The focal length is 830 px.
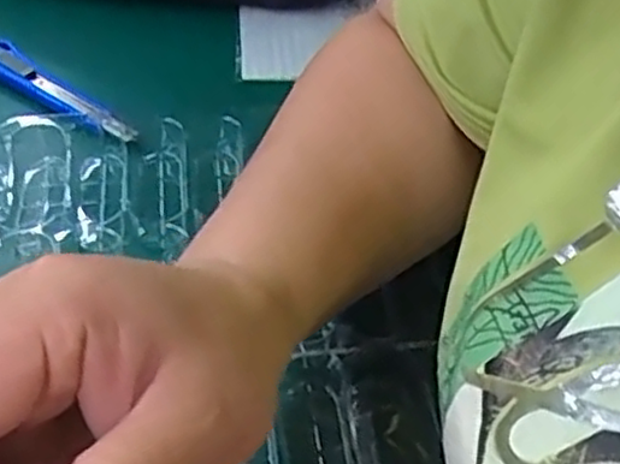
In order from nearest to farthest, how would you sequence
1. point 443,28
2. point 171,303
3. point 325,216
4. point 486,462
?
point 171,303, point 486,462, point 325,216, point 443,28

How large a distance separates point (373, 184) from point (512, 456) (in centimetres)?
11.2

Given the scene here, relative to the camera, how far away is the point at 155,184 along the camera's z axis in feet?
1.460

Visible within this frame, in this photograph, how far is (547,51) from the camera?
0.260m

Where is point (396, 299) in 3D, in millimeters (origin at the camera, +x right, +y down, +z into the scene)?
(39, 31, 381)

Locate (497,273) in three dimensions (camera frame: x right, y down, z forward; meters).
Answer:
(0.056, 0.012, 0.251)

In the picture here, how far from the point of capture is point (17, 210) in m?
0.422

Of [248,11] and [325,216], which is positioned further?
[248,11]

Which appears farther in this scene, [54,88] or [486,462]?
[54,88]

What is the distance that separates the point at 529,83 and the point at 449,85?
0.067m

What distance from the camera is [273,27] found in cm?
54.2

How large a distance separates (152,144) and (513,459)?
0.293 m

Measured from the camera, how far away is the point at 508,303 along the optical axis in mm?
246

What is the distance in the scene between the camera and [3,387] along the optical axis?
0.189 metres

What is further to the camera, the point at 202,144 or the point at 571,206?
the point at 202,144

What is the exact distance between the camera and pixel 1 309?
197 mm

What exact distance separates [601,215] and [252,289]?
104 millimetres

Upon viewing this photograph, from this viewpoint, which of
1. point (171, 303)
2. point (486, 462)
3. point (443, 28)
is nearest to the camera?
point (171, 303)

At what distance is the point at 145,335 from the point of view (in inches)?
8.20

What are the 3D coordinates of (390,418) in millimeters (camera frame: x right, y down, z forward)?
(34, 80, 360)

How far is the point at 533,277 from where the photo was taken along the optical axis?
0.240m

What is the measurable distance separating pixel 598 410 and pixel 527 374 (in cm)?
2.2
